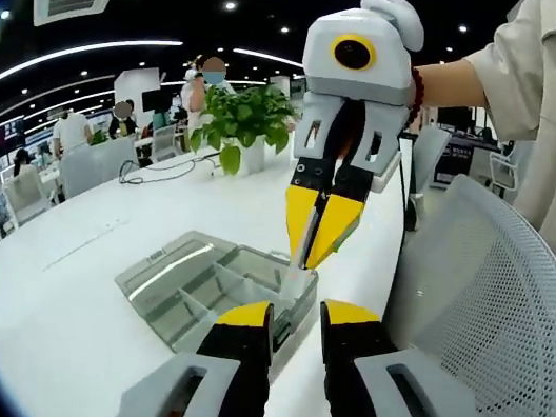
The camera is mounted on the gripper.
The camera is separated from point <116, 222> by eighteen inches.
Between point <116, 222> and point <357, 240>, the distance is twenty-two inches.
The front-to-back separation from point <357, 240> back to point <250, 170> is fourteen inches.
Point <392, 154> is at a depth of five inches.
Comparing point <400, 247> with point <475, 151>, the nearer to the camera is point <400, 247>.
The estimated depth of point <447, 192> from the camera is ten inches.
